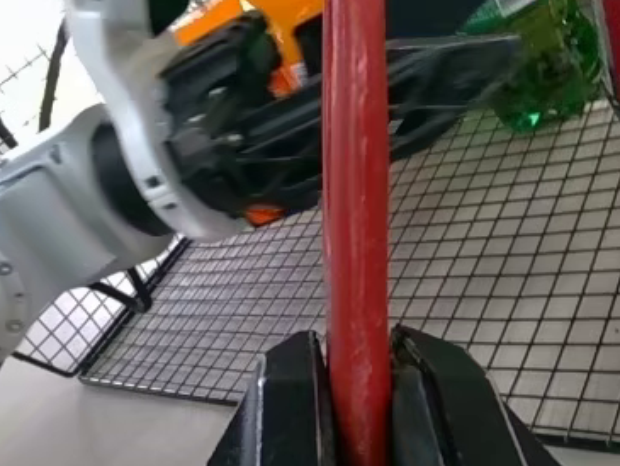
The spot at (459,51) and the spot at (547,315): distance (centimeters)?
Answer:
14.5 cm
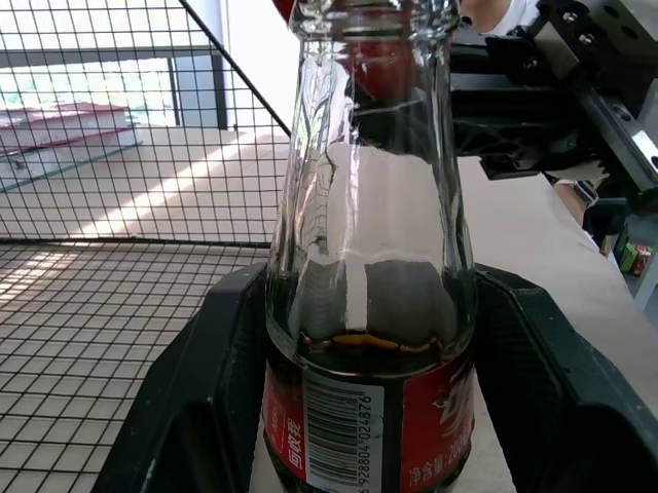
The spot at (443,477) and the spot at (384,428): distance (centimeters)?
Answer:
2.0 cm
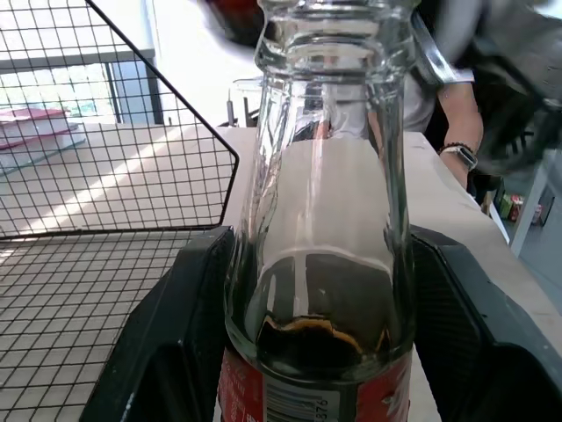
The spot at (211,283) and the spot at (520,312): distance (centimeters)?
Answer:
5.9 cm
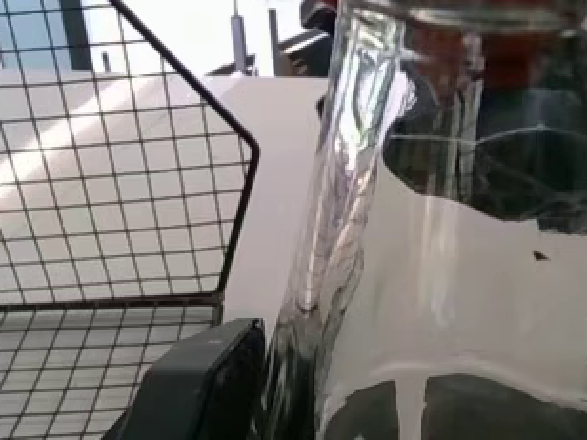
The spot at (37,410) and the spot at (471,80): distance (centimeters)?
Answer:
26.4 cm
